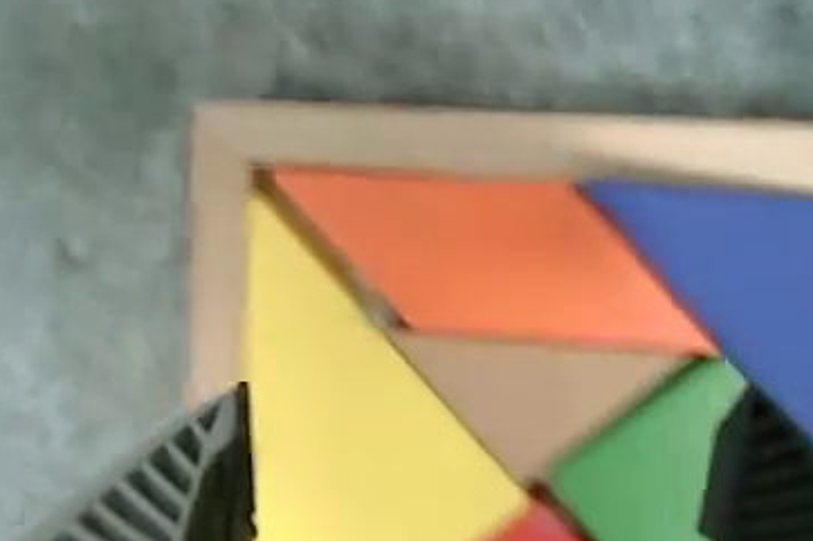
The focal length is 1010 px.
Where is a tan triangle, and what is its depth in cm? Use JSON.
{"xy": [528, 396], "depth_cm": 16.3}
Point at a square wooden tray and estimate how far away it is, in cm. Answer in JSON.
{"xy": [573, 142], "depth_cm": 15.6}
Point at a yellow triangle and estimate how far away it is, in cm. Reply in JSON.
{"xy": [338, 456], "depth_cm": 17.2}
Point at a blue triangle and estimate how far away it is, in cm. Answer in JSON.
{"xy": [796, 297], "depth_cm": 15.2}
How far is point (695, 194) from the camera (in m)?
0.153
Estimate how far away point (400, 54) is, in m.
0.167
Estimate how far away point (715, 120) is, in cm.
15.9
